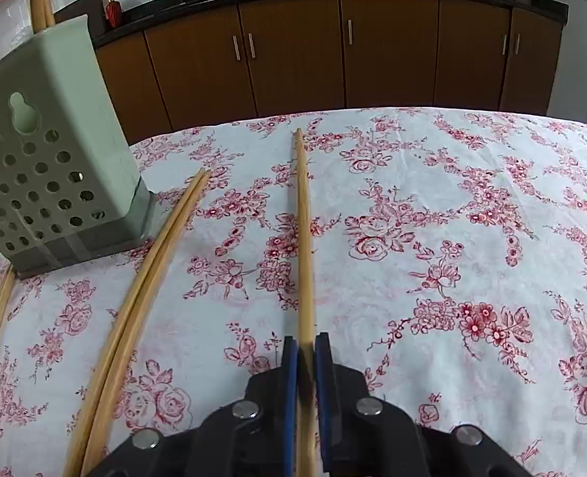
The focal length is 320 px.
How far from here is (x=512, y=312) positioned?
127 mm

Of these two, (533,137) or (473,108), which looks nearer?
(533,137)

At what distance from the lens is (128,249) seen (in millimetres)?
189

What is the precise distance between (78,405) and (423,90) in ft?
5.008

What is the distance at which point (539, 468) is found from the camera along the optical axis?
0.238 ft

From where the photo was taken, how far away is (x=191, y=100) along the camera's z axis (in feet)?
4.009

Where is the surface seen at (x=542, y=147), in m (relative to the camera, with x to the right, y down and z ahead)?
(0.243, -0.098, 0.239)

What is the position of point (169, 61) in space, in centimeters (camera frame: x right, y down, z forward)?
(-50.1, -72.0, 108.8)

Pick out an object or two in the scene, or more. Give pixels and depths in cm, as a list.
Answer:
- pale green perforated utensil holder [40, 179]: 14.0 cm

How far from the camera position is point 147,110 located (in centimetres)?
121.9

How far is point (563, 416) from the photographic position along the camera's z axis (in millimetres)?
84

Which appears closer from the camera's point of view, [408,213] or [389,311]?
[389,311]

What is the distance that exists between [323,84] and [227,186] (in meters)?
1.194

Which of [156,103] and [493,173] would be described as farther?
[156,103]

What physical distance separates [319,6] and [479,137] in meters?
1.091

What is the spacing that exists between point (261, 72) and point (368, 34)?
17.87 inches

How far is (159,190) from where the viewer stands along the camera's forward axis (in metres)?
0.233

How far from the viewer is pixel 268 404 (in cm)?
7.6
